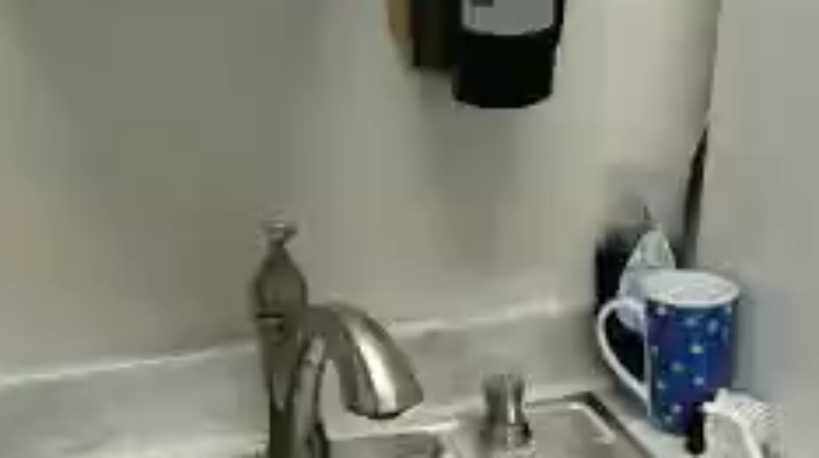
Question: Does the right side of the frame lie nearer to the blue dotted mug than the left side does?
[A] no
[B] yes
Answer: [B] yes

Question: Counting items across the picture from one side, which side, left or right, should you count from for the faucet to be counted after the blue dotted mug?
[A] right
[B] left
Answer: [A] right

